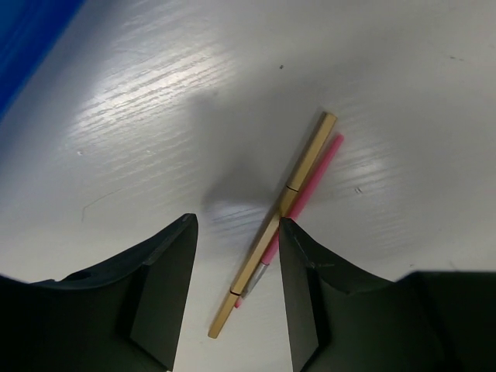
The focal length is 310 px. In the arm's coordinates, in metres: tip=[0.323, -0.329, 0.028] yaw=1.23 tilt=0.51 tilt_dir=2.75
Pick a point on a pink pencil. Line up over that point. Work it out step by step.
Pink pencil: at (315, 177)
Spot straight below the gripper: (236, 210)
Offset right in the picture ~ 0.040 m
Offset up in the picture ~ 0.019 m
Picture right, in the arm's axes = (cos(yaw), sin(yaw)) = (cos(1.23), sin(1.23)) = (0.334, 0.942)
Picture up, in the arm's axes = (-sin(yaw), cos(yaw)) = (-0.942, 0.334)
Move = offset right * picture right + offset up * picture up = 0.040 * (0.334, 0.942) + 0.019 * (-0.942, 0.334) = (-0.005, 0.044) m
New position = tip + move = (0.323, -0.329) + (-0.005, 0.044) = (0.318, -0.285) m
Distance to move = sqrt((-0.005)**2 + 0.044**2) = 0.044 m
Lined up to begin with (within 0.02 m)? 0.044 >= 0.02, so no
